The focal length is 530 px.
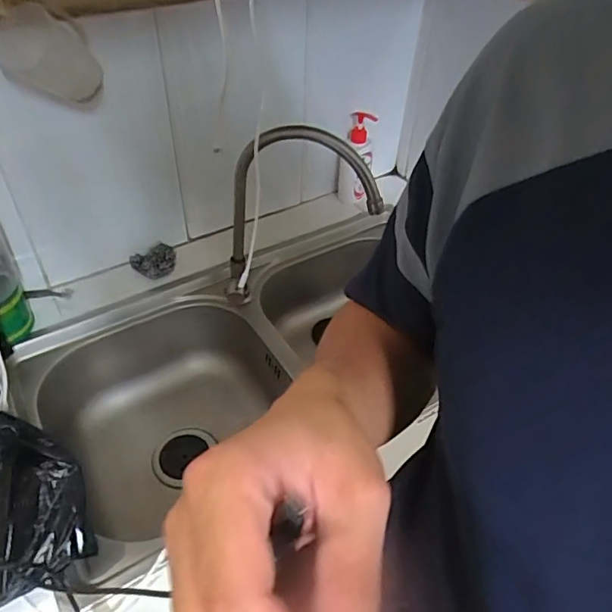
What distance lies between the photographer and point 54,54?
578mm

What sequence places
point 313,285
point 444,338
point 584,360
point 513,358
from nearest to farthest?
1. point 584,360
2. point 513,358
3. point 444,338
4. point 313,285

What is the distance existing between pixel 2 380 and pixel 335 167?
680 millimetres

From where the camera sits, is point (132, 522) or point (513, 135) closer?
point (513, 135)

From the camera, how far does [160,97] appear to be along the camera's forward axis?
901mm

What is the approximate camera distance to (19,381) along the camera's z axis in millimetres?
765

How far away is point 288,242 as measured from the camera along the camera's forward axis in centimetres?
96.2

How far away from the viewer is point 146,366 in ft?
2.95

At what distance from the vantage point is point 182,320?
2.906 feet

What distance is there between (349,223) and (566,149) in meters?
0.77

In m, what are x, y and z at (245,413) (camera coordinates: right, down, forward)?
(-0.109, 0.195, 0.964)

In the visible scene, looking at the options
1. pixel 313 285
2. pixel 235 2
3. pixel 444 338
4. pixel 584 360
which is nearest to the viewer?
pixel 584 360

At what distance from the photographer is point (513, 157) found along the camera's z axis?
0.816 feet

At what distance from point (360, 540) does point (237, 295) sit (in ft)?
2.24

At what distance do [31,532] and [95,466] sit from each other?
0.30 m

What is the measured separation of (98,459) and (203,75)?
2.120ft

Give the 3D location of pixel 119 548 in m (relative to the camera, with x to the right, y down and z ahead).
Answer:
(-0.211, 0.274, 0.603)

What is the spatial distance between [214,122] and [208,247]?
0.930 feet

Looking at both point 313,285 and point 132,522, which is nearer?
point 132,522

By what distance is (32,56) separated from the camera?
0.57 meters

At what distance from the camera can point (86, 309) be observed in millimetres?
833

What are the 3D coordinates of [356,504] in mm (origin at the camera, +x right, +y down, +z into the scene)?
(18, 69, 187)

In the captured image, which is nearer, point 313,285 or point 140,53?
point 140,53
